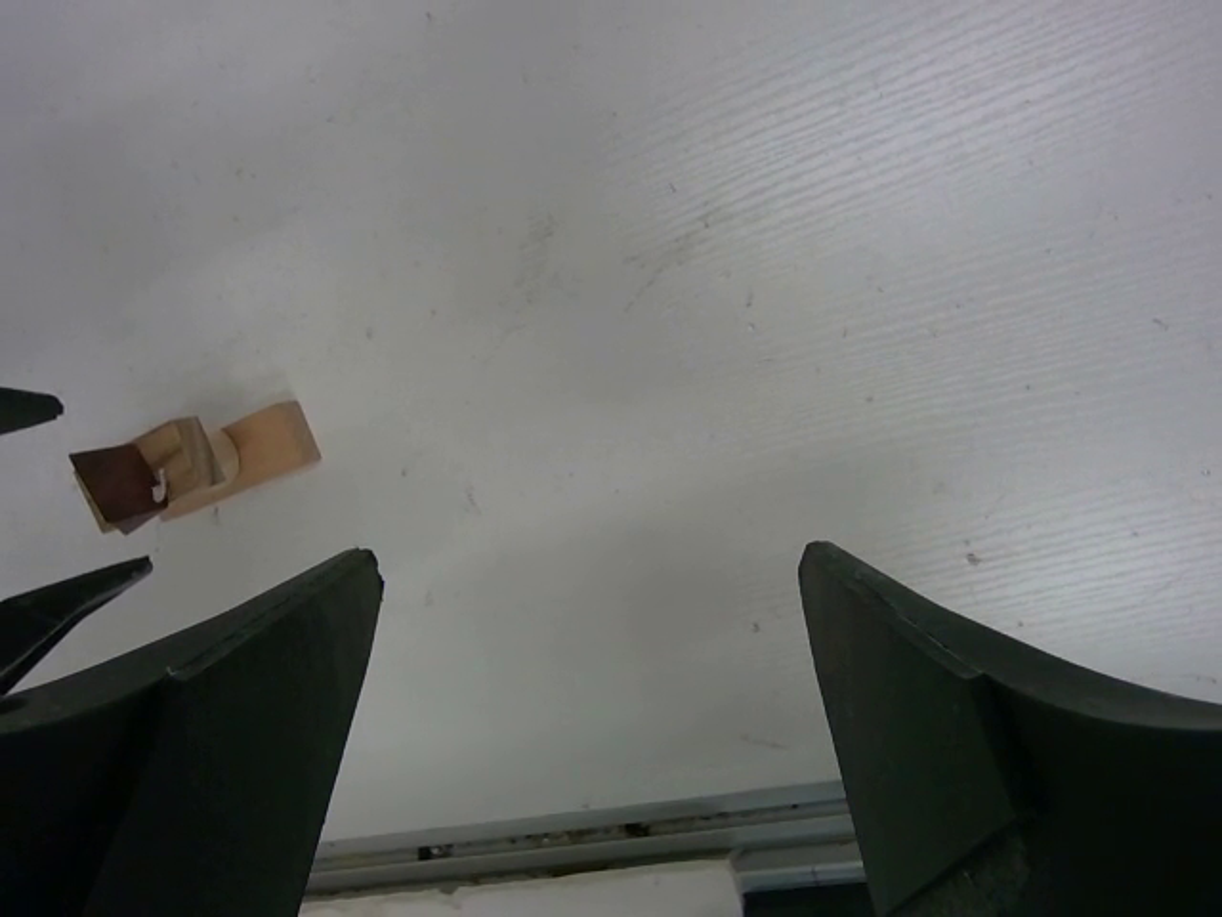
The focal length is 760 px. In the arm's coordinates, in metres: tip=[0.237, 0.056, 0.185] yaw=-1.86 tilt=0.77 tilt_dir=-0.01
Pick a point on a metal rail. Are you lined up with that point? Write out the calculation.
Metal rail: at (573, 841)
Spot straight below the gripper: (707, 456)
Gap right in the image ≈ -0.065 m
Gap up in the image ≈ -0.189 m
Image right, in the arm's axes = (cos(yaw), sin(yaw)) = (cos(-1.86), sin(-1.86)) = (-0.285, -0.958)
Image up, in the arm's axes = (-sin(yaw), cos(yaw)) = (0.958, -0.285)
Move = gap right · image right + gap up · image up = -0.065 · (-0.285, -0.958) + (-0.189) · (0.958, -0.285) = (-0.163, 0.116) m
Target = tip + move = (0.237, 0.056) + (-0.163, 0.116) = (0.074, 0.172) m
Length of the move = √((-0.163)² + 0.116²) = 0.200 m
Lined up (within 0.02 m)? 0.200 ≥ 0.02, so no
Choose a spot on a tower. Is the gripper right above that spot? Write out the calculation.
Tower: at (184, 465)
Spot straight below the gripper: (707, 456)
Gap right in the image ≈ -0.199 m
Gap up in the image ≈ -0.001 m
Image right, in the arm's axes = (cos(yaw), sin(yaw)) = (cos(-1.86), sin(-1.86)) = (-0.285, -0.958)
Image up, in the arm's axes = (-sin(yaw), cos(yaw)) = (0.958, -0.285)
Move = gap right · image right + gap up · image up = -0.199 · (-0.285, -0.958) + (-0.001) · (0.958, -0.285) = (0.056, 0.191) m
Target = tip + move = (0.237, 0.056) + (0.056, 0.191) = (0.293, 0.247) m
Length of the move = √(0.056² + 0.191²) = 0.199 m
Lined up (within 0.02 m)? 0.199 ≥ 0.02, so no
